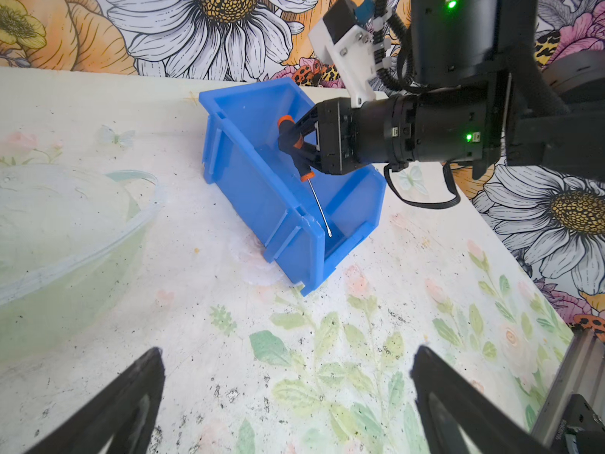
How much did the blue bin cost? The photo can't show that.
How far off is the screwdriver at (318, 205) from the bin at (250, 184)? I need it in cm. 15.4 centimetres
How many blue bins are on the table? Just one.
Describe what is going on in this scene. A black robot arm is holding a screwdriver at a blue plastic bin on a light table with a leafy floral pattern. A clear, rounded container sits at the left. Behind the table is a colorful backdrop of large flowers and ladybugs.
